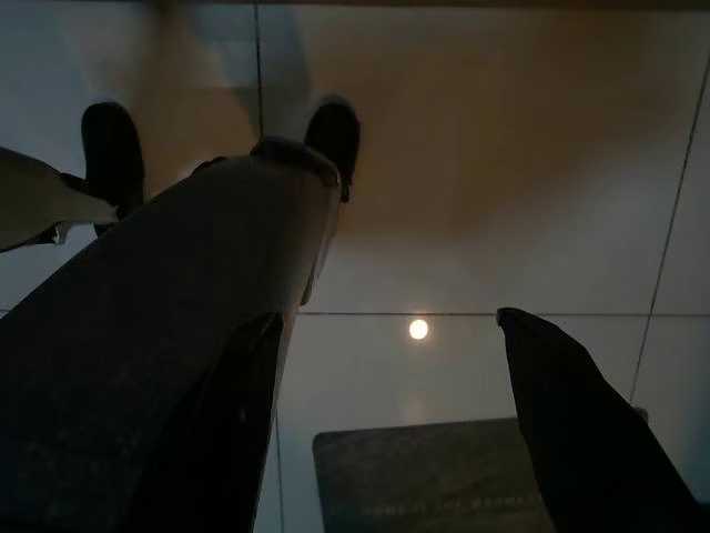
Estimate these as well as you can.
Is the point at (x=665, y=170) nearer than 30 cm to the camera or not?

no

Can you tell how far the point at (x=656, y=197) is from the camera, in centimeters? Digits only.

59

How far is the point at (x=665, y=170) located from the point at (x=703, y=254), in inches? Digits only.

6

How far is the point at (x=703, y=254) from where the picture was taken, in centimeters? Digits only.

62

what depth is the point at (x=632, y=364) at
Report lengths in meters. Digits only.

0.67

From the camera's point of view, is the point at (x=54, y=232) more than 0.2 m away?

yes

